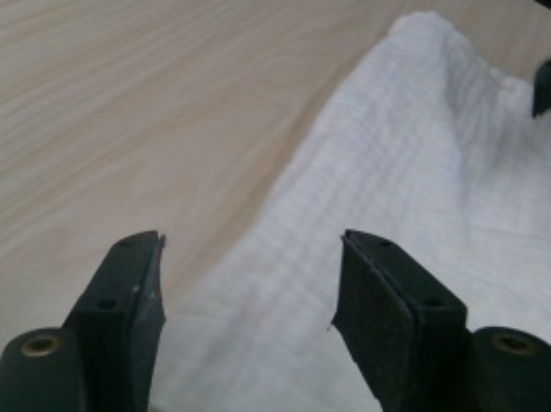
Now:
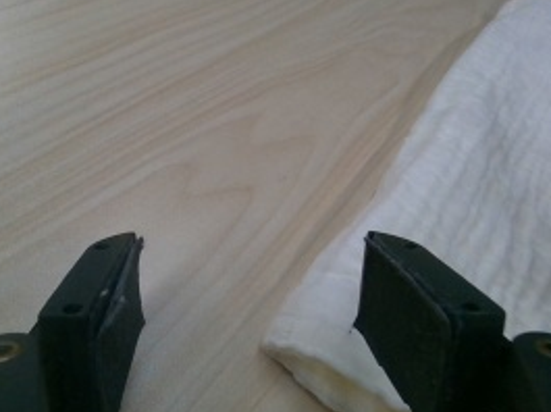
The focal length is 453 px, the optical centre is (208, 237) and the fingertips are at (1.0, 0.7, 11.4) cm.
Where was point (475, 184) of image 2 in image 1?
[346, 209]
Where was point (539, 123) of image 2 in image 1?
[422, 139]
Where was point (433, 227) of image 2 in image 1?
[298, 259]
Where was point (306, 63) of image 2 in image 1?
[192, 104]
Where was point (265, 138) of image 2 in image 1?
[145, 188]
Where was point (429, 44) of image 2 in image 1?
[320, 70]
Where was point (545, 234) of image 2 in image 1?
[424, 248]
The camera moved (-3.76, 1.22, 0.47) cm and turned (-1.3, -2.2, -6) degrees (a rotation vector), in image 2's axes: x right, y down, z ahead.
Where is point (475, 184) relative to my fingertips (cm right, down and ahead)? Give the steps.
Match in image 1: (346, 209)
Lens distortion: small
With the camera's turn undone = (346, 209) rotated by (1.3, 2.2, 6) degrees = (368, 214)
Disparity in x = 368 - 475 = -107 px
Pixels from centre = 368 - 208 = 160 px
Depth = (focal length × move right - pixels from centre × move ahead) / disparity = (453 × (-3.76) - 160 × 0.47) / (-107) = (-1703.28 - 75.2) / (-107) = -1778.48 / (-107) = 16.6 cm
Right of the camera = (x - centre x) × depth / focal length = (475 - 208) × 16.6 / 453 = 9.8 cm
Down from the camera = (y - centre y) × depth / focal length = (184 - 237) × 16.6 / 453 = -1.9 cm
Offset = (right, down, depth) - fingertips = (9.8, -1.9, 16.6) - (1.0, 0.7, 11.4) = (8.8, -2.6, 5.2) cm
Would the fingertips close on that exact spot? no
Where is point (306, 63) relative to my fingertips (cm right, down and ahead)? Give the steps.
Match in image 1: (192, 104)
Lens distortion: small
With the camera's turn undone = (192, 104) rotated by (1.3, 2.2, 6) degrees = (224, 93)
Disparity in x = 224 - 306 = -82 px
Pixels from centre = 224 - 208 = 16 px
Depth = (focal length × move right - pixels from centre × move ahead) / disparity = (453 × (-3.76) - 16 × 0.47) / (-82) = (-1703.28 - 7.52) / (-82) = -1710.8 / (-82) = 20.9 cm
Right of the camera = (x - centre x) × depth / focal length = (306 - 208) × 20.9 / 453 = 4.5 cm
Down from the camera = (y - centre y) × depth / focal length = (63 - 237) × 20.9 / 453 = -8.0 cm
Offset = (right, down, depth) - fingertips = (4.5, -8.0, 20.9) - (1.0, 0.7, 11.4) = (3.5, -8.7, 9.5) cm
Would the fingertips close on that exact spot? no
